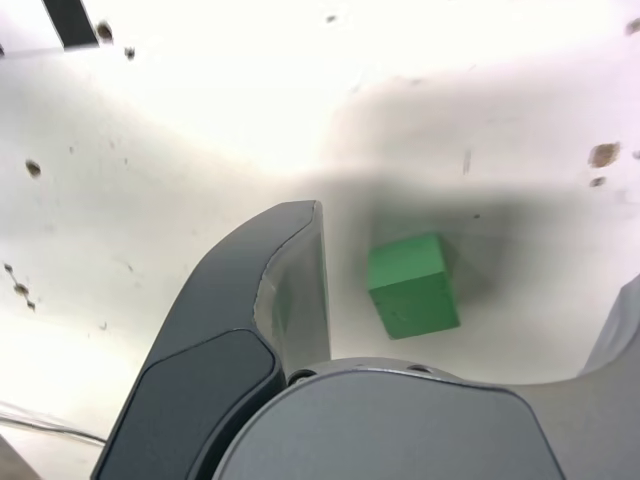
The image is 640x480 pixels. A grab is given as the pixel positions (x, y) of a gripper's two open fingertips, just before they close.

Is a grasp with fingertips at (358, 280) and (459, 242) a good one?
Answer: Yes

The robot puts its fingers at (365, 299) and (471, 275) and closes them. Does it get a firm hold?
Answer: Yes

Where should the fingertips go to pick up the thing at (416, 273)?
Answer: [[361, 288], [467, 265]]

